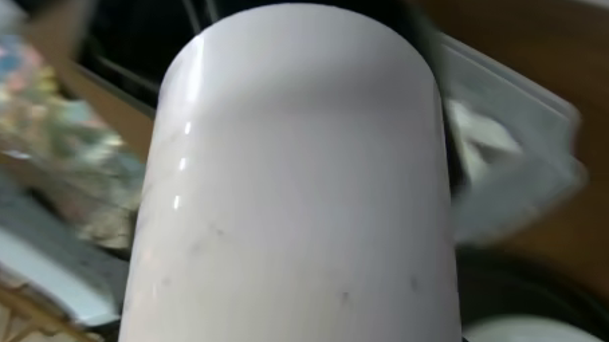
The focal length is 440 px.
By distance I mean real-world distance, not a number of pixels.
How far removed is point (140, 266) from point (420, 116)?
55 millimetres

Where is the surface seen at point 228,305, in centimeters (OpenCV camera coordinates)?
(-1.1, 1.9, 6.0)

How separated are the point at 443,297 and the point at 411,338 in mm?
11

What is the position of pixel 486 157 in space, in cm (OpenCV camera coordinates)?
(23.6, -1.7, 57.6)

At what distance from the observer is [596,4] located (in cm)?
69.8

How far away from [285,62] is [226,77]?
10mm

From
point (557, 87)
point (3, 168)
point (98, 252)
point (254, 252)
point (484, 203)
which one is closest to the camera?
point (254, 252)

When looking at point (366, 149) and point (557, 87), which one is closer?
point (366, 149)

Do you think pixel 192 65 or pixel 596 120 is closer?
pixel 192 65

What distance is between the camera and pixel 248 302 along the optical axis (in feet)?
0.20

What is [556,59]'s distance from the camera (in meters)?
0.66

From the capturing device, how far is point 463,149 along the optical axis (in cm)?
56.8

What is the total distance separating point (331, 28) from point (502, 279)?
0.46 meters

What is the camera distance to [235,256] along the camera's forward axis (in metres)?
0.06

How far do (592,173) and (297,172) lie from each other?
548 millimetres

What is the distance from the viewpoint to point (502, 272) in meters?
0.47

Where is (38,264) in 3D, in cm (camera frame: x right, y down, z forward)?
(-25.3, 8.9, 39.7)

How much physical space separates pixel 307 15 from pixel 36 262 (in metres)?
0.42

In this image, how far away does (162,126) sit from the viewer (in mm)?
81

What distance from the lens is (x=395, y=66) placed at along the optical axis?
0.08m

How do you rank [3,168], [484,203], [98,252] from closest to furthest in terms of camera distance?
[3,168] → [98,252] → [484,203]

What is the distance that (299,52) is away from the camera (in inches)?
2.88

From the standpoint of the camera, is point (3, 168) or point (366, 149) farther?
point (3, 168)
